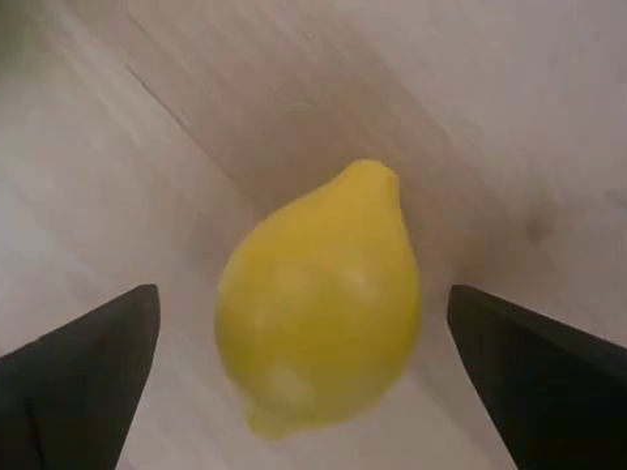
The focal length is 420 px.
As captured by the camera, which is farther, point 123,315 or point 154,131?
point 154,131

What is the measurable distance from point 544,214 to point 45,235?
0.133 meters

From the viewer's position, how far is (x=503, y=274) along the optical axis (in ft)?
0.371

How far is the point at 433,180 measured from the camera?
0.351 feet

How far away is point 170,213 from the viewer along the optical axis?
0.366 feet

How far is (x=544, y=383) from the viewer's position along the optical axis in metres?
0.077

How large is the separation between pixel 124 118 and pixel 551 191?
10.7 cm

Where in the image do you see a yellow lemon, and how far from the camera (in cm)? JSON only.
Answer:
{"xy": [318, 294], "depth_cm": 8.1}

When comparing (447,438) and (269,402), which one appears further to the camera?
(447,438)

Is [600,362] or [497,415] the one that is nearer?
[600,362]

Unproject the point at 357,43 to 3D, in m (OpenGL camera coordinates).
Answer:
(0.010, 0.044, -0.099)

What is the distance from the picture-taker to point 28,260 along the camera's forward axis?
0.385 ft

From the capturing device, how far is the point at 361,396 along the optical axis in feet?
0.285

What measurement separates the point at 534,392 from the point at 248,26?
0.096 meters

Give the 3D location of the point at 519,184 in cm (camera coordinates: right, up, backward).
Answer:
(4.9, 1.2, -10.6)

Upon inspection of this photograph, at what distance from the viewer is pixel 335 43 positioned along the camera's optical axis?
99mm

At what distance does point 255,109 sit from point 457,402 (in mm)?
98

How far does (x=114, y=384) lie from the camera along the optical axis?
0.244 feet
